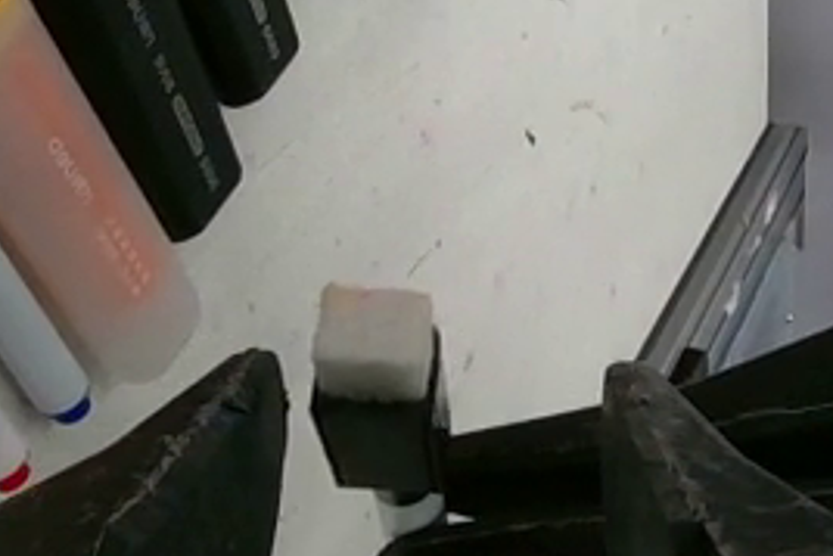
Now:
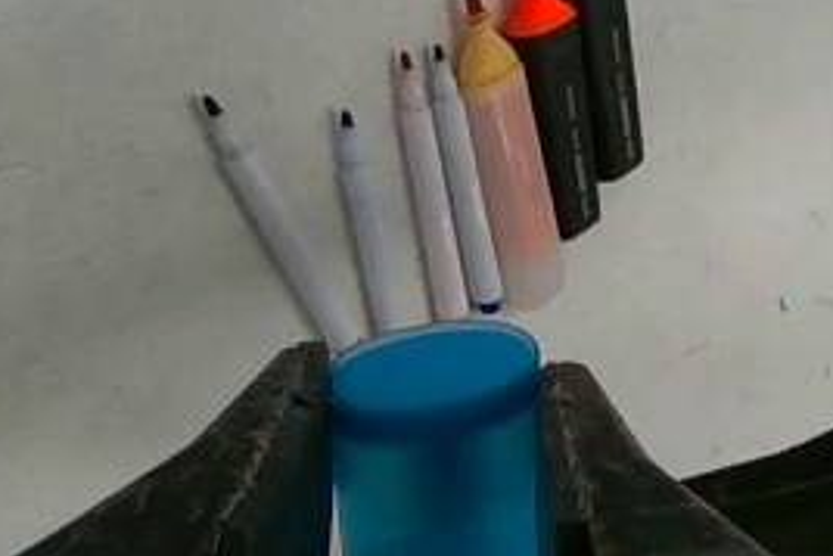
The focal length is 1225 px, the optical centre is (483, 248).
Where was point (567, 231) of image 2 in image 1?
[186, 226]
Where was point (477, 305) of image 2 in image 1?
[49, 421]
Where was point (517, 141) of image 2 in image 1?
[42, 132]
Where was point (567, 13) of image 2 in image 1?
out of view
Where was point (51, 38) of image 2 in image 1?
out of view
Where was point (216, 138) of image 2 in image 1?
out of view
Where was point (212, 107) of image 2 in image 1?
out of view
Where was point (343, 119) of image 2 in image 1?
out of view
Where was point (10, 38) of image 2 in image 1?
out of view
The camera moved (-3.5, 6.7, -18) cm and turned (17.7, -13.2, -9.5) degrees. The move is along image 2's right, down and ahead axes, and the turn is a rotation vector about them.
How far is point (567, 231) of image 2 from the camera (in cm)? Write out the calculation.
Same point in image 1: (186, 226)
Lens distortion: small
With the camera's turn undone = (186, 226) rotated by (-17.7, 13.2, 9.5) degrees = (445, 583)
Disparity in y = 583 − 231 = 352 px
Pixels from centre = 583 − 248 = 335 px
Depth = (focal length × move down − pixels from centre × move ahead) / disparity = (1225 × 6.7 − 335 × (-18)) / 352 = (8207.5 − (-6030)) / 352 = 14237.5 / 352 = 40.4 cm
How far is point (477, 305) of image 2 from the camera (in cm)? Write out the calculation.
Same point in image 1: (49, 421)
Lens distortion: small
With the camera's turn undone = (49, 421) rotated by (-17.7, 13.2, 9.5) degrees = (270, 759)
Disparity in y = 759 − 305 = 454 px
Pixels from centre = 759 − 248 = 511 px
Depth = (focal length × move down − pixels from centre × move ahead) / disparity = (1225 × 6.7 − 511 × (-18)) / 454 = (8207.5 − (-9198)) / 454 = 17405.5 / 454 = 38.3 cm
